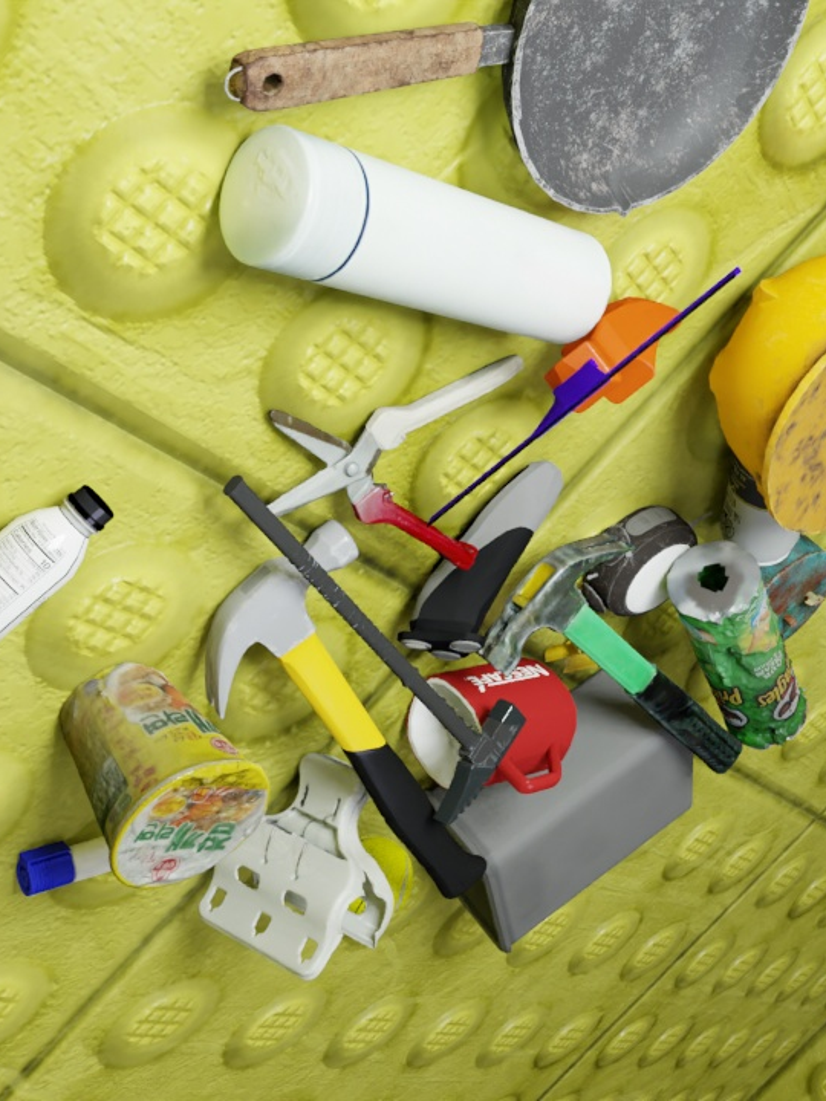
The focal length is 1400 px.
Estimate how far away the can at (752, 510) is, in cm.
111.4
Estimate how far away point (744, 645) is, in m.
1.085
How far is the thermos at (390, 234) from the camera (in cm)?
72.0
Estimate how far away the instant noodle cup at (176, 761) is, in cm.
82.0
